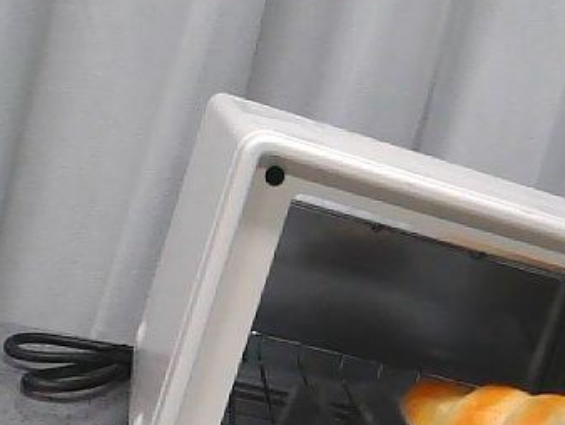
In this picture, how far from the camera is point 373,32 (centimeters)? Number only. 61.6
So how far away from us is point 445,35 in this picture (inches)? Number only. 25.4
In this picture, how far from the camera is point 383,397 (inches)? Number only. 4.1
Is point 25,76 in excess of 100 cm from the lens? no
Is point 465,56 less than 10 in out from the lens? no
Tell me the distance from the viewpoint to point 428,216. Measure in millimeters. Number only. 329
